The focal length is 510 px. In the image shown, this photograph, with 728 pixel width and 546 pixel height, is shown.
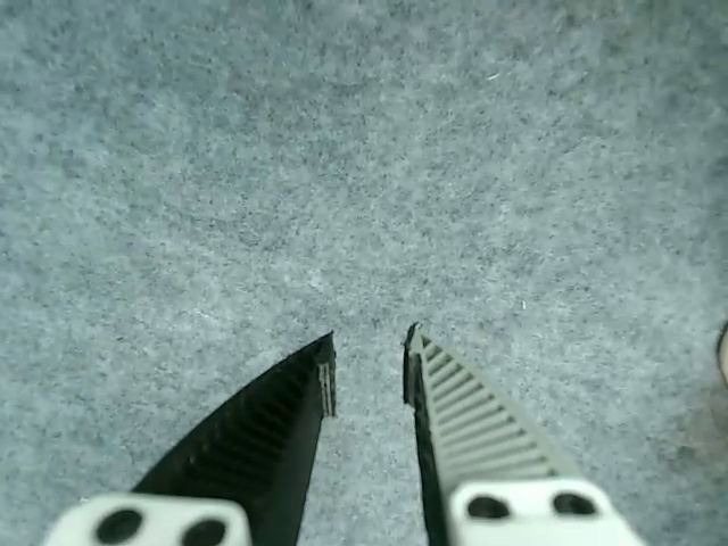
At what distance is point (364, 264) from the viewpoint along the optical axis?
16.6 cm

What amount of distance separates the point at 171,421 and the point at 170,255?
0.210 ft

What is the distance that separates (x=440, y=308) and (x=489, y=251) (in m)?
0.03

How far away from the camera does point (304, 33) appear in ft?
0.47

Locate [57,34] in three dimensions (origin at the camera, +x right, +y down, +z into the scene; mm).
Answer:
(-85, -66, 142)

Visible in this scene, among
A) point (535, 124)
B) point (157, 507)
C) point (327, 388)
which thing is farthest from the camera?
point (535, 124)

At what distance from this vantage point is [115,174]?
0.16 m

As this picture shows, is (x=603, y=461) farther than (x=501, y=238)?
Yes

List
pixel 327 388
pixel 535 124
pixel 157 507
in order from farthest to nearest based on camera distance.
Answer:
pixel 535 124 > pixel 327 388 > pixel 157 507

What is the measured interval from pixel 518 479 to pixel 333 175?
0.338 feet

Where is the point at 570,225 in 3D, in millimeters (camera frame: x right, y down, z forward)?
(65, -15, 161)

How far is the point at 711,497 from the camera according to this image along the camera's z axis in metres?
0.20

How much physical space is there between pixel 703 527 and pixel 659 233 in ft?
0.42

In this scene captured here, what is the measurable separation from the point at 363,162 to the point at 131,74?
70 mm

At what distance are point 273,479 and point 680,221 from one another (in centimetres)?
14.6

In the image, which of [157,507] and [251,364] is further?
[251,364]

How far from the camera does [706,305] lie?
17.1 cm

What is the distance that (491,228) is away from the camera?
161 mm

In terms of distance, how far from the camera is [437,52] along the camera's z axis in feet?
0.47

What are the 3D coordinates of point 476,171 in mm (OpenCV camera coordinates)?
(34, -31, 155)

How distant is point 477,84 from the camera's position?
14.7cm

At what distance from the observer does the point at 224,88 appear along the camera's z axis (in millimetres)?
147

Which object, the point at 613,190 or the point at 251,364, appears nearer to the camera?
the point at 613,190
